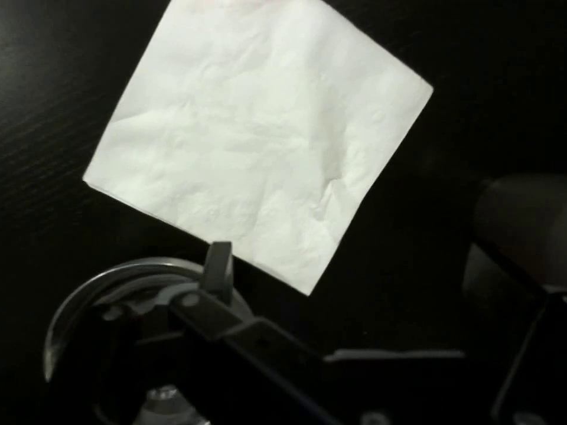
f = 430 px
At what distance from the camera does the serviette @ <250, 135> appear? roughly 274 mm
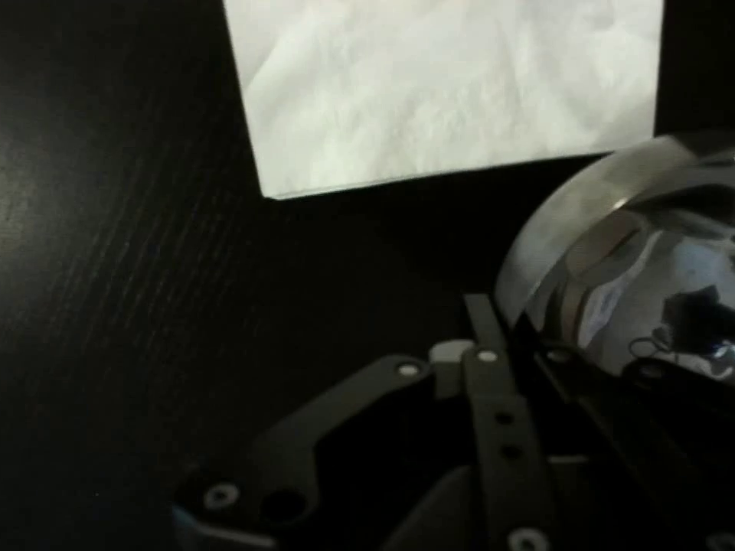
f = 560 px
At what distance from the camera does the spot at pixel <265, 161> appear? roughly 224 mm
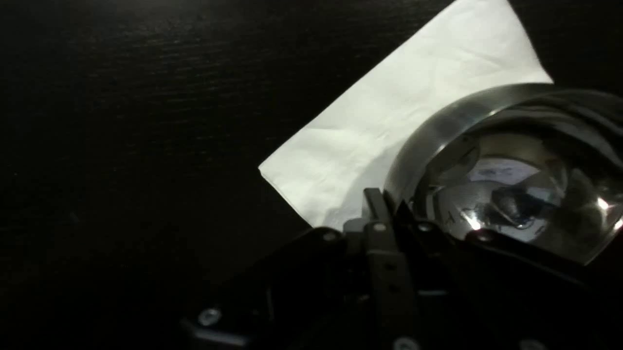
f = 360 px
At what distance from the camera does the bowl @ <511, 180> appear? roughly 176 mm
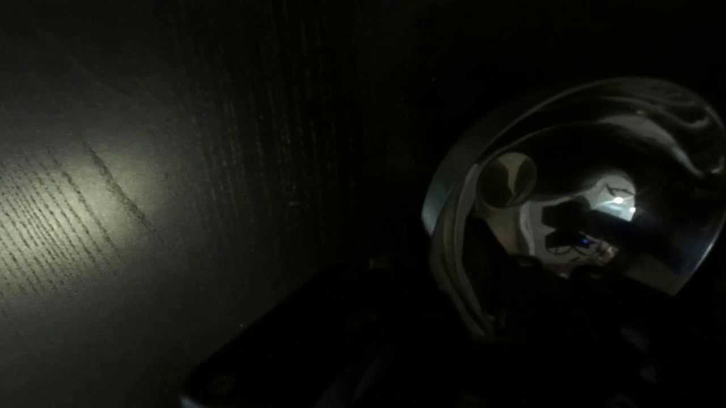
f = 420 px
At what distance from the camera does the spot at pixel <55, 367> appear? roughly 217 mm
